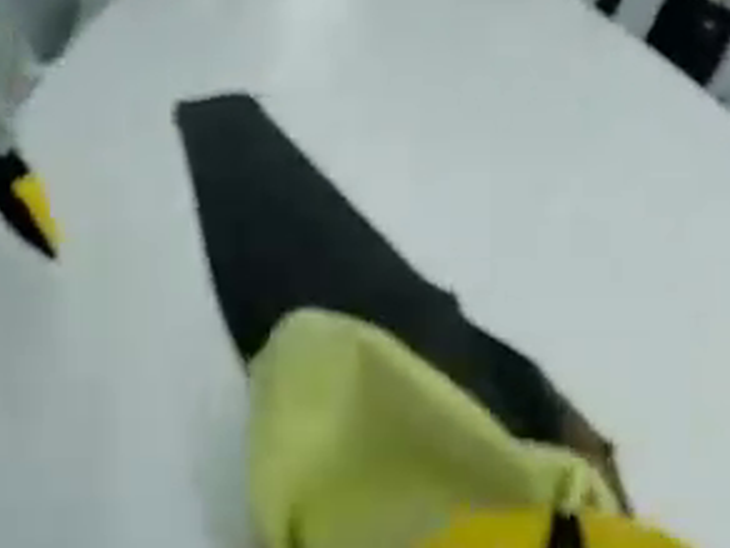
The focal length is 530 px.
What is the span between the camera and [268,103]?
1.690ft

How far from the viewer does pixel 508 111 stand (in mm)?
605

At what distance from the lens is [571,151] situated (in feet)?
1.837

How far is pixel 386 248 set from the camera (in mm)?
385

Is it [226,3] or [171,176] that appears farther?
[226,3]

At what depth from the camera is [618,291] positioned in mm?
393

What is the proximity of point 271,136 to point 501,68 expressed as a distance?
1.351 feet

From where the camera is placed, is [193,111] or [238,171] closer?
[238,171]

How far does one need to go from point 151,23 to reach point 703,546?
813 mm

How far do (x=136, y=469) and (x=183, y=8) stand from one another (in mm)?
666

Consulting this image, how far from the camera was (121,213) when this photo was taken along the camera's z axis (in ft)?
1.214

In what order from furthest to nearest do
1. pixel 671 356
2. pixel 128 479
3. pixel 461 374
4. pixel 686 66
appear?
1. pixel 686 66
2. pixel 671 356
3. pixel 461 374
4. pixel 128 479

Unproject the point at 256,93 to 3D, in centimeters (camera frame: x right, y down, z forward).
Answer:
(-12.4, -18.2, 52.5)

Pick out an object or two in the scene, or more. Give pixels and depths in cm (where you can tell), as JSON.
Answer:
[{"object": "dark template", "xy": [293, 243], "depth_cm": 37.2}, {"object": "yellow-green cloth", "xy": [368, 454]}]

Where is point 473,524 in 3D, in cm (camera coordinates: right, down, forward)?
(1.9, 5.2, 9.9)

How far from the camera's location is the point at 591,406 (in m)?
0.307

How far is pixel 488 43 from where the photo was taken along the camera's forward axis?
2.580ft

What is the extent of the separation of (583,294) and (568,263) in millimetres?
35
